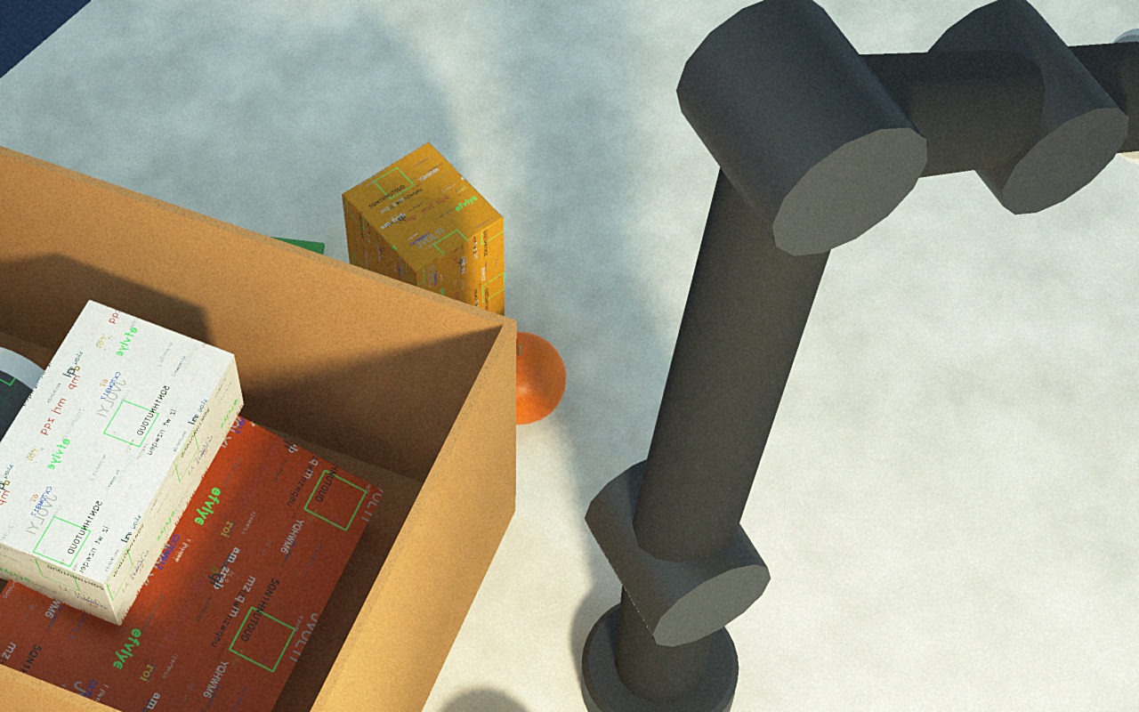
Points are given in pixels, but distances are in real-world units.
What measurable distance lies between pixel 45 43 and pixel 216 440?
1.548ft

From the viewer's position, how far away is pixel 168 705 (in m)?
1.175

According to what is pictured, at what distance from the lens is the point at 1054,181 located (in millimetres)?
1002

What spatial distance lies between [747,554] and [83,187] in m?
0.451

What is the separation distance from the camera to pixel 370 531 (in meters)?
1.319

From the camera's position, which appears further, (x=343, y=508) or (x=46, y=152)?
(x=46, y=152)

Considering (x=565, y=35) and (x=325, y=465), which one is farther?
(x=565, y=35)

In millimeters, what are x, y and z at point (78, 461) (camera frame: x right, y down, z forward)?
(-281, 60, 1161)

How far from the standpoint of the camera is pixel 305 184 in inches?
58.24

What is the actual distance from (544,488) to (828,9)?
48.6 cm

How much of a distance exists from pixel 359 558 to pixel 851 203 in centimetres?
57.5

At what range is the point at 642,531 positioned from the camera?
3.528 feet

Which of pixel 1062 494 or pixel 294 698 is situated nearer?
pixel 294 698

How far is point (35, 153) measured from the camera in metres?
1.489

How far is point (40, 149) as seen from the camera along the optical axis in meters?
1.492

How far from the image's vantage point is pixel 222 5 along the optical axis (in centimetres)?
157.4

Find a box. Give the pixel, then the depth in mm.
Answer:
[109, 457], 1163 mm

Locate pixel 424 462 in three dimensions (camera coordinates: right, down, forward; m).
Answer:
(-0.094, 0.069, 1.317)
